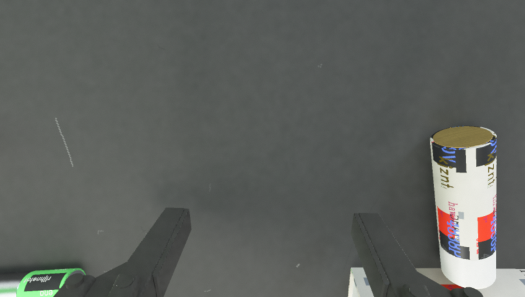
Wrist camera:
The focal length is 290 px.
In the wrist view, the vertical jog that puts the tool tip in line with the battery at (34, 282) is 4 centimetres down.
The left/right displacement of the battery at (466, 203) relative to the tool tip is 8 centimetres to the right.
The sideways correction needed to align the end effector with the battery at (34, 282) is 12 centimetres to the left.
For the TCP to aim directly at the point at (51, 164), the required in-plane correction is 10 centimetres to the left and 2 centimetres up.
